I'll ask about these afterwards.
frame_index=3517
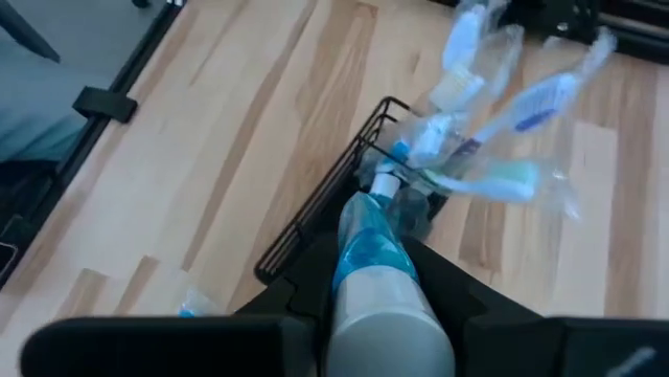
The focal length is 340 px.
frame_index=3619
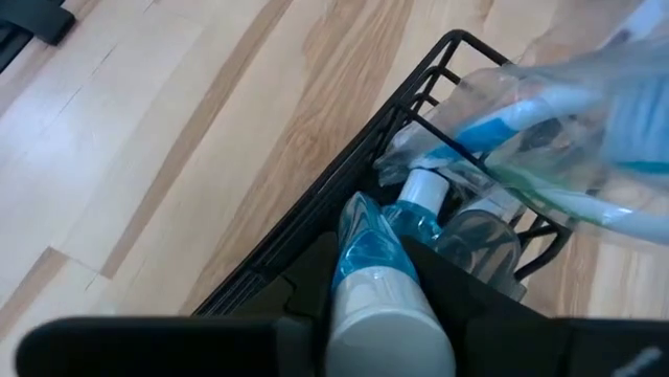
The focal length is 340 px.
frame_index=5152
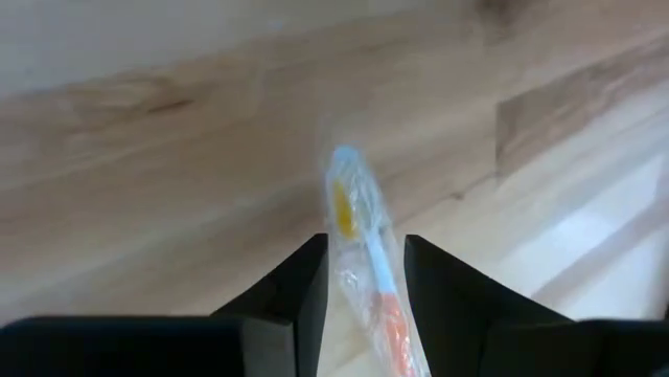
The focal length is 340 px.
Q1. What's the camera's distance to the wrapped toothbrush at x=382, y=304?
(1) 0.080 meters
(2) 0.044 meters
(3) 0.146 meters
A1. 3

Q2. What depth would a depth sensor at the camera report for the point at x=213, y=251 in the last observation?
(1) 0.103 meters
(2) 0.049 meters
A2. 1

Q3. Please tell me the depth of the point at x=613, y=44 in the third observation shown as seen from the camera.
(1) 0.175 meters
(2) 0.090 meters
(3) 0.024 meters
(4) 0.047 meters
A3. 1

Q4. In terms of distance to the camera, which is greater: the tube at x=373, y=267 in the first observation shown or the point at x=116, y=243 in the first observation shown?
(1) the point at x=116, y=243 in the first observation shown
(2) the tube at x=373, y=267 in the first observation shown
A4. 1

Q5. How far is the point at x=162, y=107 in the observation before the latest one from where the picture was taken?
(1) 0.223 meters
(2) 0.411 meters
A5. 1

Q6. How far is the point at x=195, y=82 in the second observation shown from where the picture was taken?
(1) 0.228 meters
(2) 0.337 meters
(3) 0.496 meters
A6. 1

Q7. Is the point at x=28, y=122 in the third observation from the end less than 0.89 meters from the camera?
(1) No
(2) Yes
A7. 2

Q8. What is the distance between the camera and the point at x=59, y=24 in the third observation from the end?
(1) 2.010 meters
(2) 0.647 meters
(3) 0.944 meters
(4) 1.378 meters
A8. 4

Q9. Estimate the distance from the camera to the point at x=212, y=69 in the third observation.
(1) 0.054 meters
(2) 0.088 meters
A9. 2

